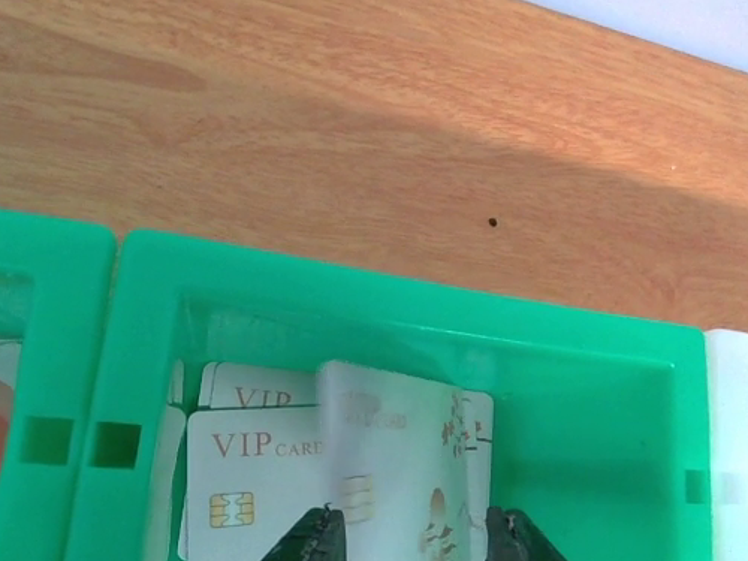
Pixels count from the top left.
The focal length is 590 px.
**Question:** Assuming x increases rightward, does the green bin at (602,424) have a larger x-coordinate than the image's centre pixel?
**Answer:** Yes

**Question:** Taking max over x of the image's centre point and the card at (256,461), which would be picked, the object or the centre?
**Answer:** The centre

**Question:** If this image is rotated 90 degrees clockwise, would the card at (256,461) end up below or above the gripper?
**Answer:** Above

